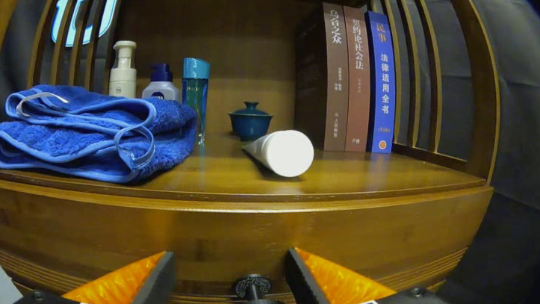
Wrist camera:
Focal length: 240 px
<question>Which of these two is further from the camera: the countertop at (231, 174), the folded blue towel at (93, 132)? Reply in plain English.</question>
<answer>Between the countertop at (231, 174) and the folded blue towel at (93, 132), the greater distance from the camera belongs to the countertop.</answer>
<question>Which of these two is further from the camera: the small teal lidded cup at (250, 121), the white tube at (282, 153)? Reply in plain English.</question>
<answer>Between the small teal lidded cup at (250, 121) and the white tube at (282, 153), the greater distance from the camera belongs to the small teal lidded cup.</answer>
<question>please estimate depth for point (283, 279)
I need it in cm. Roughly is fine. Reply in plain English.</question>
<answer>The distance between the lens and point (283, 279) is 14 cm.</answer>
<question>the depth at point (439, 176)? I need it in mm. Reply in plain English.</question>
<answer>Looking through the camera, point (439, 176) is about 209 mm away.</answer>
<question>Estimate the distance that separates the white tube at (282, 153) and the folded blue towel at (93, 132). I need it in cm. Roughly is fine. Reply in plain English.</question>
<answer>Measured point to point, the white tube at (282, 153) and the folded blue towel at (93, 132) are 14 cm apart.</answer>
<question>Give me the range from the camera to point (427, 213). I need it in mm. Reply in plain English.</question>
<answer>Looking through the camera, point (427, 213) is about 155 mm away.</answer>
